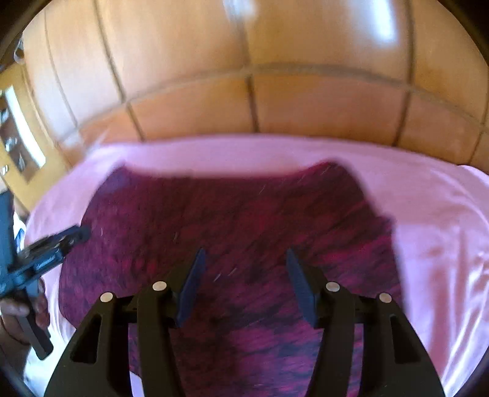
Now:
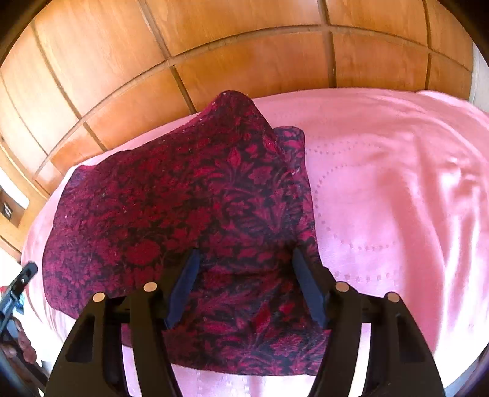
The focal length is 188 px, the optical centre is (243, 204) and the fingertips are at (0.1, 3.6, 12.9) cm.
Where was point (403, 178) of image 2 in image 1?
[448, 275]
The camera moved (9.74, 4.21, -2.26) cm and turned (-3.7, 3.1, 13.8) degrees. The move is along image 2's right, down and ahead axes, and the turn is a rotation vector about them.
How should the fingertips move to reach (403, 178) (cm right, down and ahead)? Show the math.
In image 1: (448, 275)
Lens distortion: too large to triangulate
Depth ≈ 18.9 cm
Right of the camera ≈ 22.4 cm
Down from the camera ≈ -3.6 cm
From the fingertips = (right, down, depth) - fingertips = (22.4, -3.6, 18.9) - (0.1, 3.6, 12.9) = (22.3, -7.2, 6.0) cm
Between the fingers? no
